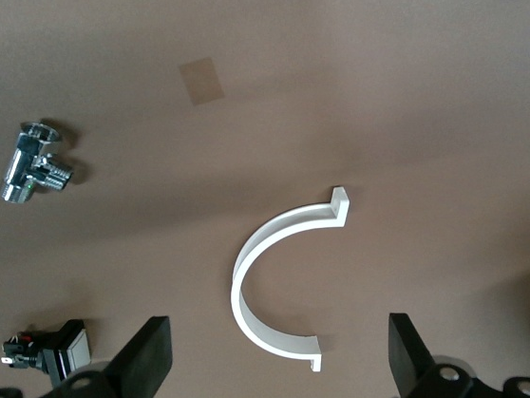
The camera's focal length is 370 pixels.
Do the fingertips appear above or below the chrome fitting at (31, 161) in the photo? below
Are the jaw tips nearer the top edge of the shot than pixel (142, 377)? yep
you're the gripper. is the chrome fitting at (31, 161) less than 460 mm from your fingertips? yep
